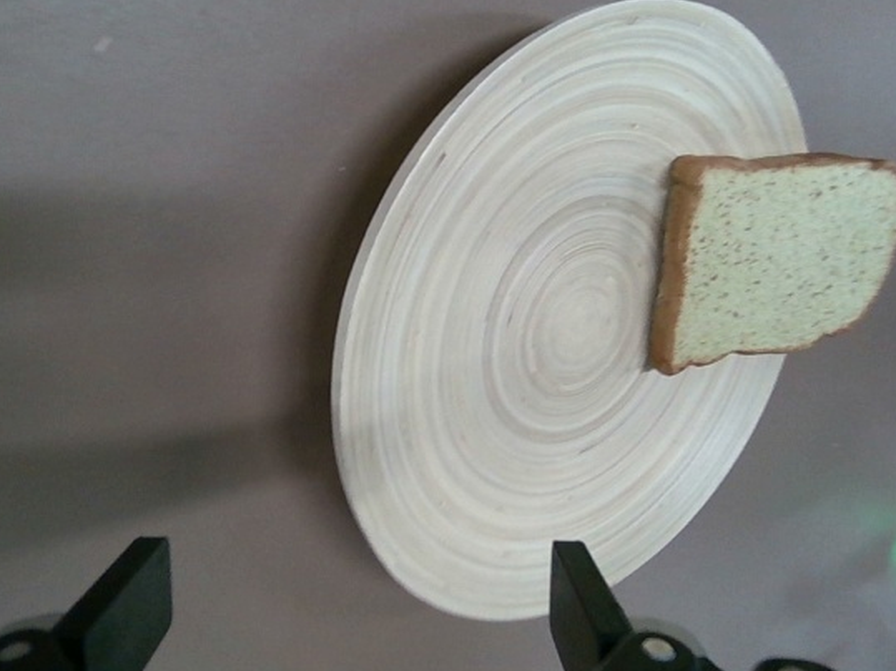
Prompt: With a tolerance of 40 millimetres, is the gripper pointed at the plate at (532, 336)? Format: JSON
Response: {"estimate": false}

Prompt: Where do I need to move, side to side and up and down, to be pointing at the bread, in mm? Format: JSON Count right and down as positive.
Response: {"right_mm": 204, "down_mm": -73}

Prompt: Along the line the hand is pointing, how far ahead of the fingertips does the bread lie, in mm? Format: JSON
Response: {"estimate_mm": 179}

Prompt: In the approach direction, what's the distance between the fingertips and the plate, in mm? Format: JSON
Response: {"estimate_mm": 151}

